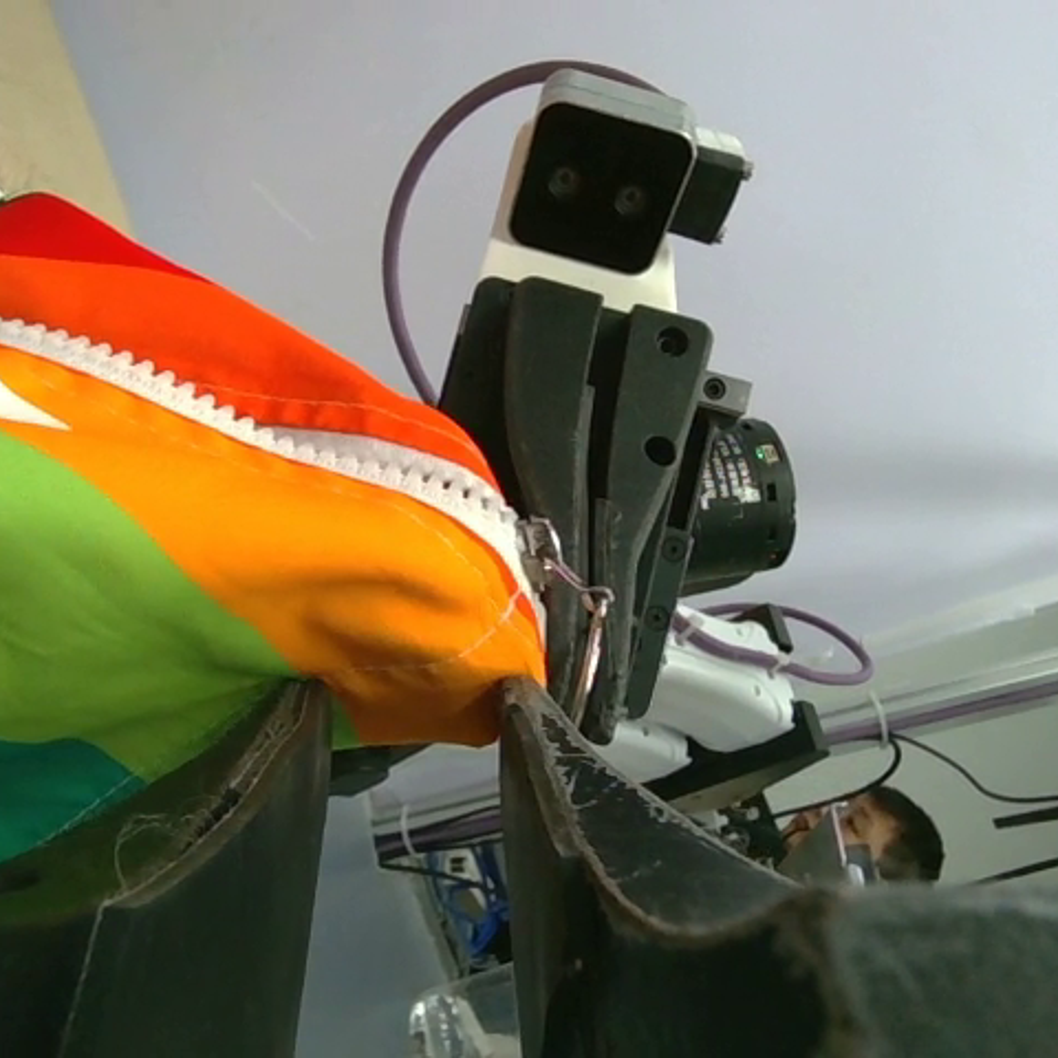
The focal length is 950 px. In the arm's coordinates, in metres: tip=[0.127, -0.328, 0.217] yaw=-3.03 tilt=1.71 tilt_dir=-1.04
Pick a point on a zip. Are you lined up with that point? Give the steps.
Zip: at (437, 483)
Where the gripper would land if lowered straight down: (412, 698)
Error right in the picture ≈ -0.031 m (measured in the arm's xy plane; from this camera angle, the point appears right of the landing spot)
Error up in the picture ≈ 0.005 m
Picture right, in the arm's axes = (cos(yaw), sin(yaw)) = (cos(-3.03), sin(-3.03)) = (-0.994, -0.111)
Picture up, in the arm's axes = (-sin(yaw), cos(yaw)) = (0.111, -0.994)
Move = error right * picture right + error up * picture up = -0.031 * (-0.994, -0.111) + 0.005 * (0.111, -0.994) = (0.031, -0.002) m
Target = tip + move = (0.127, -0.328) + (0.031, -0.002) = (0.158, -0.330) m
Length of the move = sqrt(0.031^2 + (-0.002)^2) = 0.031 m
Lined up (within 0.02 m)? 0.031 >= 0.02, so no
